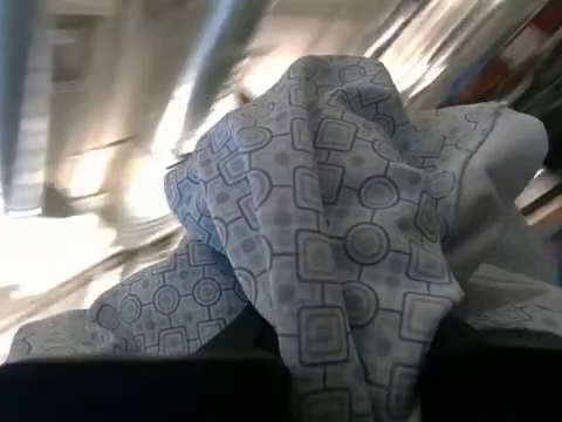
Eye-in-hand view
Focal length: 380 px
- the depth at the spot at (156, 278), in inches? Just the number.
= 4.3
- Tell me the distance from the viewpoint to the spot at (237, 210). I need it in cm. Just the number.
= 8.2
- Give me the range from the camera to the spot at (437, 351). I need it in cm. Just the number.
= 5.6
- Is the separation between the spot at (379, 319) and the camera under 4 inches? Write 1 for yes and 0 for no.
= 1
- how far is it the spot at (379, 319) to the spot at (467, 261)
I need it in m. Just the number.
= 0.035
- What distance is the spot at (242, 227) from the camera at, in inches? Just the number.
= 3.1
